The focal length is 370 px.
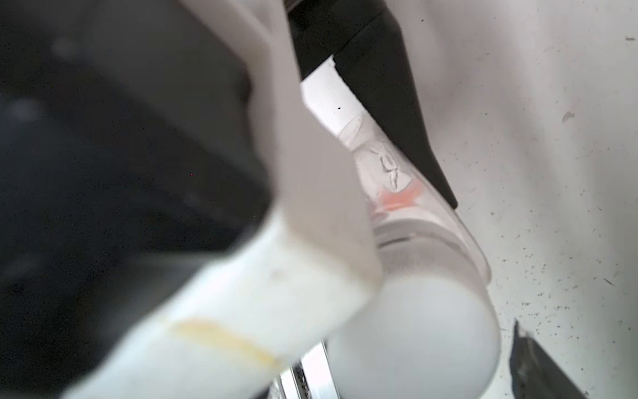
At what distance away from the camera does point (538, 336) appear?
0.291 metres

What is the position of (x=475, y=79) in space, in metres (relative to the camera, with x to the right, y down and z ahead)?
(0.129, -0.091, 0.277)

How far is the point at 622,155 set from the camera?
26.2 cm

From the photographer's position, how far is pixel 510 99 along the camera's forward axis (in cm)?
27.4

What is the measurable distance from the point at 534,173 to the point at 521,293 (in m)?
0.092

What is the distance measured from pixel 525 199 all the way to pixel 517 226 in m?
0.022

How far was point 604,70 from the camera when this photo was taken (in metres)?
0.257

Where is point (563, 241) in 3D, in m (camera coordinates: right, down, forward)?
(0.201, 0.033, 0.278)

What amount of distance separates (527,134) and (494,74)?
0.053 meters

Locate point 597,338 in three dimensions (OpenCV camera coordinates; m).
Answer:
(0.228, 0.107, 0.282)

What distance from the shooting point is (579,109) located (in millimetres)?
264

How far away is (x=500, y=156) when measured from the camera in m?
0.280

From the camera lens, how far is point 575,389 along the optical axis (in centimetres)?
7.2

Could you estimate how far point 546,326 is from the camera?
28.9 centimetres

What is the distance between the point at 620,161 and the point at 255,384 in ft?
1.094

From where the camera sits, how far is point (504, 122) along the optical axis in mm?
277

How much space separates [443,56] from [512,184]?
113 millimetres
